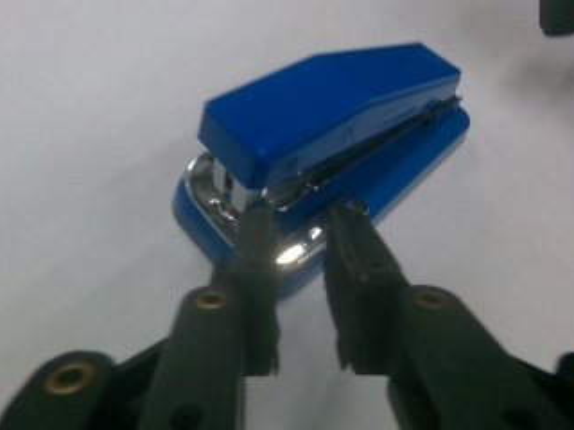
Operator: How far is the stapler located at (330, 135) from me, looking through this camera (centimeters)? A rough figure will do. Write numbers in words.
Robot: Eleven centimetres
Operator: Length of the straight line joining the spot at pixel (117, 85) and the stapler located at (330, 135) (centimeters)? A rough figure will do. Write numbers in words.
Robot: Eleven centimetres
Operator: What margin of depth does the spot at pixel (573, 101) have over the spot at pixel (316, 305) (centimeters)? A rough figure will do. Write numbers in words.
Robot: Nine centimetres
